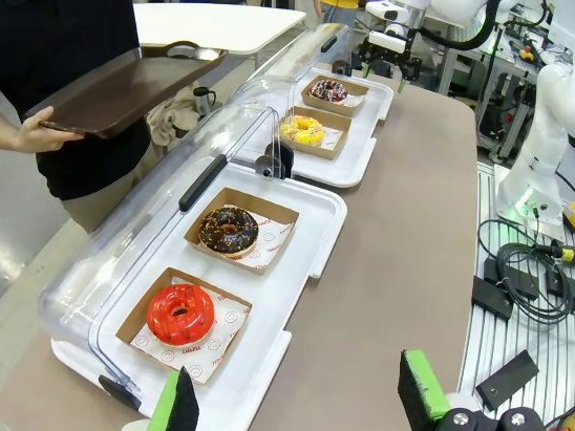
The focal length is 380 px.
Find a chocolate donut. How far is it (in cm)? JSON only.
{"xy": [228, 231], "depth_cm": 58.9}
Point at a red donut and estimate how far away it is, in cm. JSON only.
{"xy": [179, 317], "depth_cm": 48.8}
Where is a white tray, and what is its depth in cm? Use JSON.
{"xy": [231, 397], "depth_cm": 45.2}
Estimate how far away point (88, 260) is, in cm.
37.5
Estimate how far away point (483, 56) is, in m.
1.71
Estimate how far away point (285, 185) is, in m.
0.66
